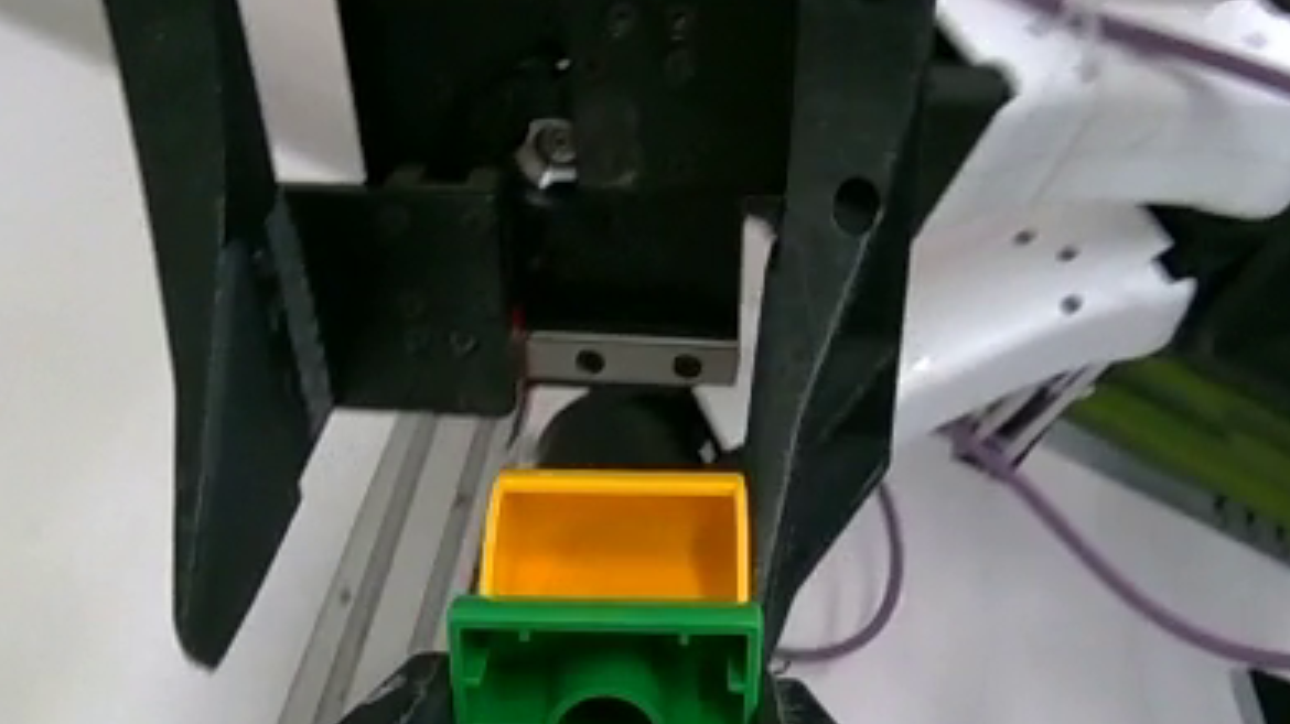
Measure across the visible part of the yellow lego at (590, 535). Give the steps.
Real size ≈ 3.3 cm
Endpoints: (484, 535), (749, 535)
Size in the image = 749 − 484 = 265 px
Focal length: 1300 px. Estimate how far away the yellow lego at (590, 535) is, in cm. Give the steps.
Distance = focal length × real size ÷ size in the image = 1300 × 3.3 ÷ 265 = 16.2 cm
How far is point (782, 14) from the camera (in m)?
0.21
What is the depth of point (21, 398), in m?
0.56
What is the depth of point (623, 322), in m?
0.27
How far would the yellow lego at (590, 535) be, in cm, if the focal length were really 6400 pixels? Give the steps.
Distance = focal length × real size ÷ size in the image = 6400 × 3.3 ÷ 265 = 79.7 cm
